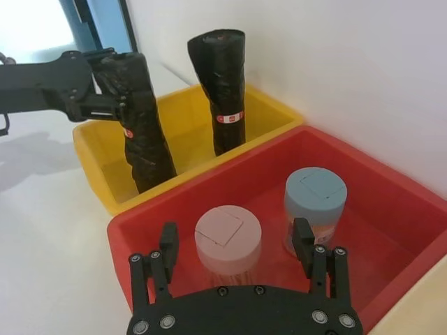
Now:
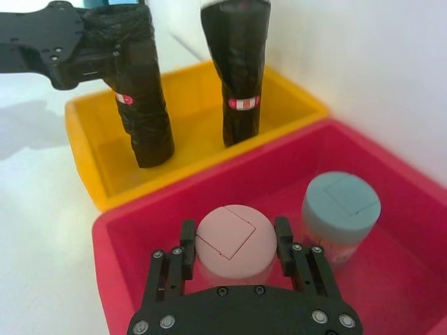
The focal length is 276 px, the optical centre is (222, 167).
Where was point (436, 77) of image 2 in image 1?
[381, 84]
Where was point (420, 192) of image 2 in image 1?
[382, 178]
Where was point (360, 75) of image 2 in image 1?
[325, 87]
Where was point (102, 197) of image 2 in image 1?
[113, 204]
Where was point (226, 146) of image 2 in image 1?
[217, 155]
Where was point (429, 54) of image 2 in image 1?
[373, 66]
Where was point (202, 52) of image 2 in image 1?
[190, 78]
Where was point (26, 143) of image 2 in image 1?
[35, 169]
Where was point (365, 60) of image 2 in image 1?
[327, 74]
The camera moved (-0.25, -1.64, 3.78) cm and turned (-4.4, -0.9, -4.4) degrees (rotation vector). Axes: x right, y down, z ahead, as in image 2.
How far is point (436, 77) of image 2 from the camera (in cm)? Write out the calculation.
Same point in image 1: (381, 84)
Lens distortion: small
Corrected for the turn = (381, 84) rotated by (4.4, 0.9, 4.4) degrees = (398, 73)
Shift in x = 398 - 436 = -38 px
Pixels from centre = 398 - 222 = 176 px
Depth = (focal length * move right - pixels from centre * move ahead) / shift = (276 * (-0.25) - 176 * 3.78) / (-38) = (-69 - 665.28) / (-38) = -734.28 / (-38) = 19.3 cm
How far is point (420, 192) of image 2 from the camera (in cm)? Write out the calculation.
Same point in image 1: (382, 178)
Lens distortion: small
Corrected for the turn = (382, 178) rotated by (4.4, 0.9, 4.4) degrees = (387, 169)
Shift in x = 387 - 420 = -33 px
Pixels from centre = 387 - 222 = 165 px
Depth = (focal length * move right - pixels from centre * move ahead) / shift = (276 * (-0.25) - 165 * 3.78) / (-33) = (-69 - 623.7) / (-33) = -692.7 / (-33) = 21.0 cm
